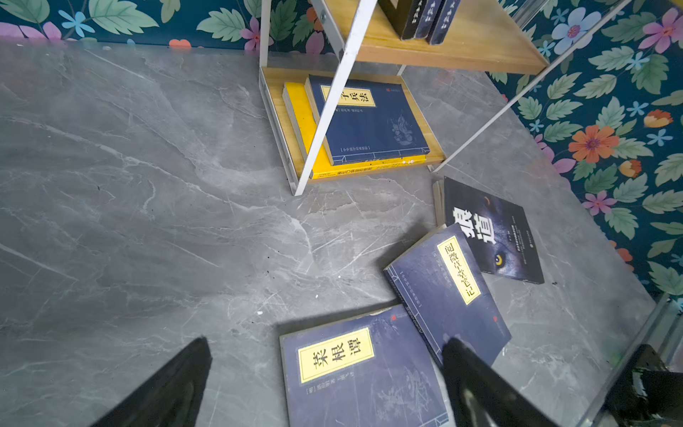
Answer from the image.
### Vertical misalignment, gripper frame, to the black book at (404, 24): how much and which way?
127 mm up

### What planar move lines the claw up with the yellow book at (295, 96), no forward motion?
49 mm to the left, then 75 mm up

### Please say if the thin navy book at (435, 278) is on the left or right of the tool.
right

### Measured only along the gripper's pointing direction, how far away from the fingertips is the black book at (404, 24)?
162 mm

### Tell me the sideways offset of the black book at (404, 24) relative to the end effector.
57 mm to the right

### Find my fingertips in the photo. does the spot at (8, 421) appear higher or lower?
lower

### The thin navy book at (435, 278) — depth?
340 mm

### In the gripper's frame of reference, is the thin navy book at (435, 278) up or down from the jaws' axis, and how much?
141 mm down

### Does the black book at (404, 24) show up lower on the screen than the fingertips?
no

